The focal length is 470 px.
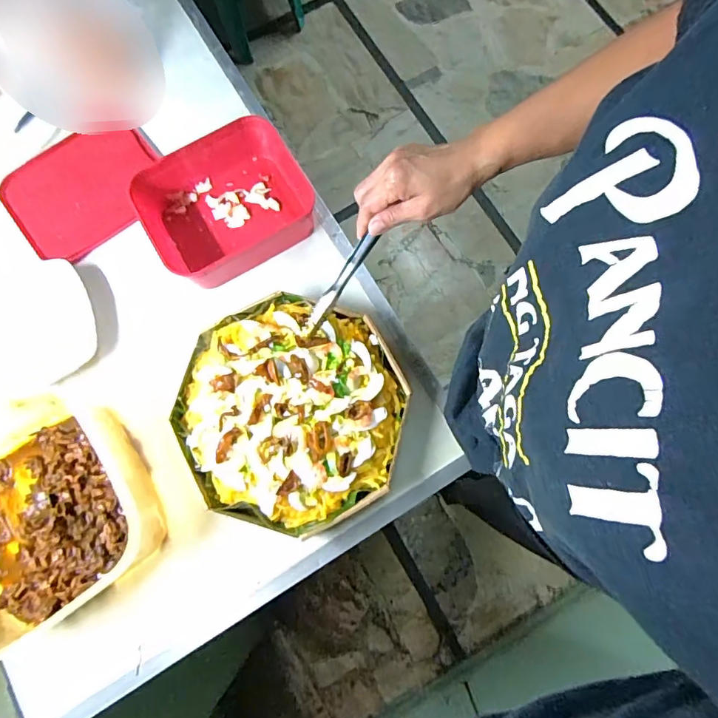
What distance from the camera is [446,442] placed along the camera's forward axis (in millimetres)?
560

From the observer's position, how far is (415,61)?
56.56 inches

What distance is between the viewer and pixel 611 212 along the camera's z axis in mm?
219

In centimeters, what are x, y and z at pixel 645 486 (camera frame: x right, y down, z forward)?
(10.7, 4.7, 17.5)

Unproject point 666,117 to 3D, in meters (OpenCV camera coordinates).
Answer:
(0.135, -0.106, 0.198)

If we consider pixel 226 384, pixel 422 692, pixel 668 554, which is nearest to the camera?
pixel 668 554

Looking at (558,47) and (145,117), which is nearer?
(145,117)

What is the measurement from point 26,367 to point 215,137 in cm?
36.4

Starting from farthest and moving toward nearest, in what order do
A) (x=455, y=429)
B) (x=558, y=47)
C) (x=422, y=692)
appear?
(x=558, y=47), (x=422, y=692), (x=455, y=429)

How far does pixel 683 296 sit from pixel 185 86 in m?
0.778

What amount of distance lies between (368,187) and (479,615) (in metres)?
1.115

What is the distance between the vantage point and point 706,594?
0.500ft

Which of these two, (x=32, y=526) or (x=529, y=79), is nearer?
(x=32, y=526)

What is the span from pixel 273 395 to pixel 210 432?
7.9 cm

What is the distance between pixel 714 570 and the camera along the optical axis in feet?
0.497

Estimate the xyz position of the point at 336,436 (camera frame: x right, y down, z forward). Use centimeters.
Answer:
(-2.4, 8.2, 51.3)

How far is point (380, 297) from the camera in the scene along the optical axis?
580 millimetres

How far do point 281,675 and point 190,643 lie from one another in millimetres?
796

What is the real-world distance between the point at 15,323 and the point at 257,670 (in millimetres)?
999

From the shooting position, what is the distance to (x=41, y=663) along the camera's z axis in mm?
529

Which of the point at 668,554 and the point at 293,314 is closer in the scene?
the point at 668,554

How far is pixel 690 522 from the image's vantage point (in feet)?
0.528

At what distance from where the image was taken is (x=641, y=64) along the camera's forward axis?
1.114 ft
